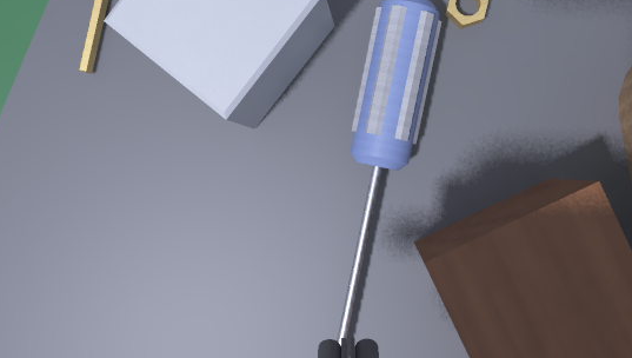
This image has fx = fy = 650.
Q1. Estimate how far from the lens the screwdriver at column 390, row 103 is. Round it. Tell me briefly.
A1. The screwdriver at column 390, row 103 is at a depth of 21 centimetres.

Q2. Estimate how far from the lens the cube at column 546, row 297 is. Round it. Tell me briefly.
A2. The cube at column 546, row 297 is at a depth of 18 centimetres.

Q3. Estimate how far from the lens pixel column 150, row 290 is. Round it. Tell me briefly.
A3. Pixel column 150, row 290 is at a depth of 24 centimetres.

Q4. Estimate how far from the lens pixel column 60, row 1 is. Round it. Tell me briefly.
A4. Pixel column 60, row 1 is at a depth of 24 centimetres.

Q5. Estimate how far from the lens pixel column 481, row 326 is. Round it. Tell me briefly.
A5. Pixel column 481, row 326 is at a depth of 18 centimetres.

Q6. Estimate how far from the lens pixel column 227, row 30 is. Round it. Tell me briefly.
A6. Pixel column 227, row 30 is at a depth of 19 centimetres.

